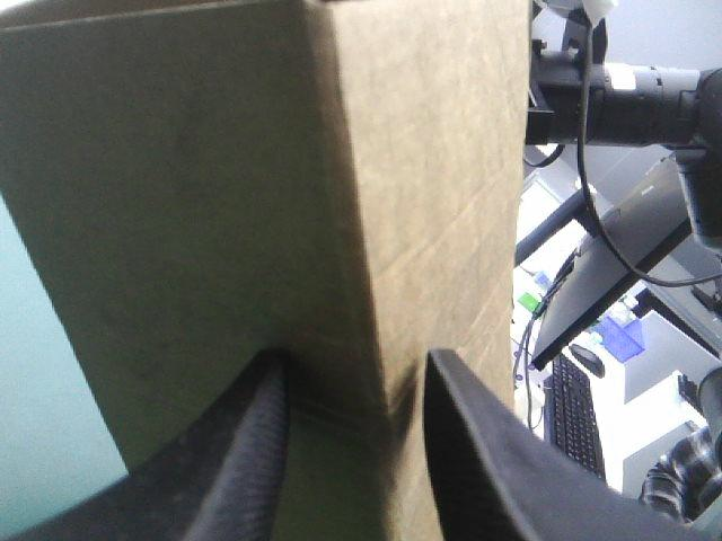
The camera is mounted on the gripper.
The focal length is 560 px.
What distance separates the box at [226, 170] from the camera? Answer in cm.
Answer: 9.8 cm.
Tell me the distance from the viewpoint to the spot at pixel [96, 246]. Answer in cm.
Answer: It's roughly 12.7 cm from the lens.
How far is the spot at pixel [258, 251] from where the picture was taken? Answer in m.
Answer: 0.104 m or so.
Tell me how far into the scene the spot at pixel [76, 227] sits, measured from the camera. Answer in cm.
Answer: I'd say 12.7 cm.
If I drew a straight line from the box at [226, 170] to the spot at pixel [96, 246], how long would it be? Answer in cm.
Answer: It comes to 4.8 cm.
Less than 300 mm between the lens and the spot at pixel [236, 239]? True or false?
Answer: true
